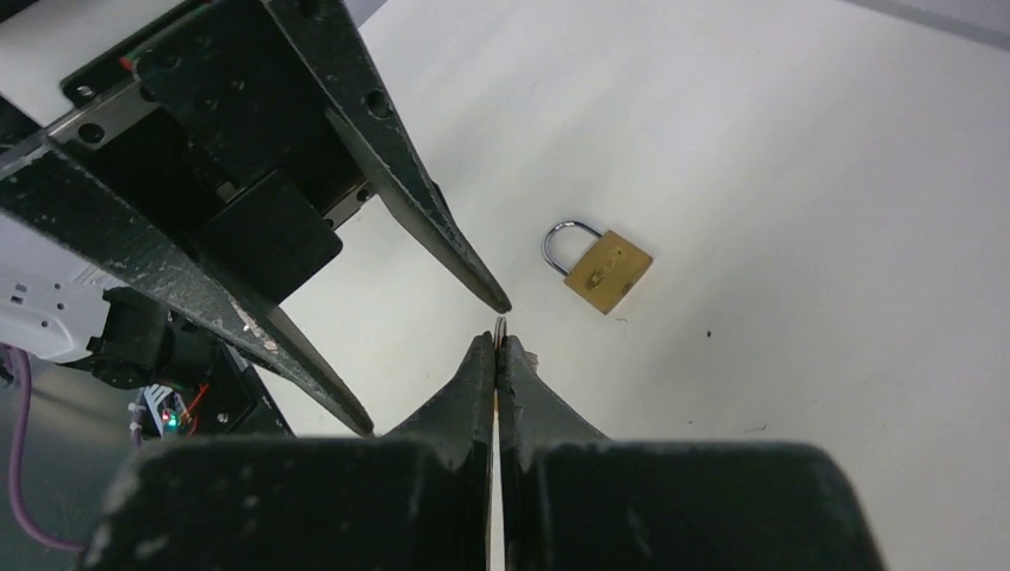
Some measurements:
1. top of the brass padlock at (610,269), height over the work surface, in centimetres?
1.7 cm
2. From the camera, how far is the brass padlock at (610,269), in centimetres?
46.3 cm
